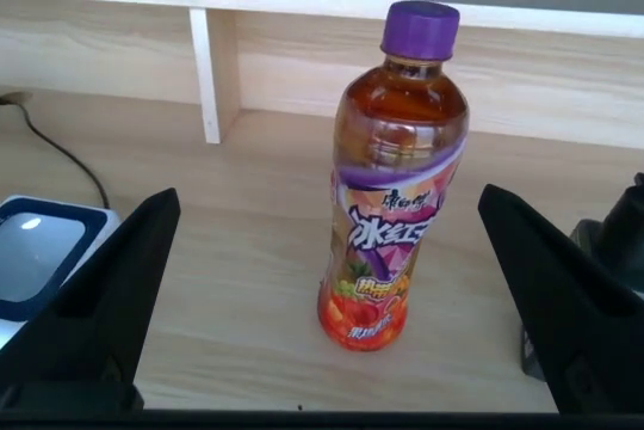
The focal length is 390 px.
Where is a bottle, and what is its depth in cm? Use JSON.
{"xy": [402, 120], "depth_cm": 15.1}
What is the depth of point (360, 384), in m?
0.261
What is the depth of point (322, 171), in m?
0.448
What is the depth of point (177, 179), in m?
0.430
